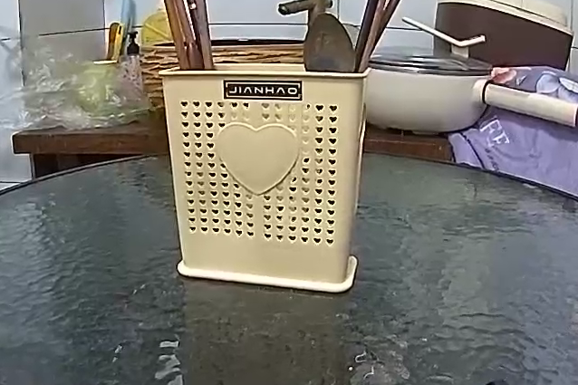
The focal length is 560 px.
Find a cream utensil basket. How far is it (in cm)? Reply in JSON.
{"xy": [267, 145], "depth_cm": 37.2}
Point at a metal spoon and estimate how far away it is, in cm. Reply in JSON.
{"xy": [327, 43], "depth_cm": 37.0}
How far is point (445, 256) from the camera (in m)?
0.458
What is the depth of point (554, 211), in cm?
56.4
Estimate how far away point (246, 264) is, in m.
0.413
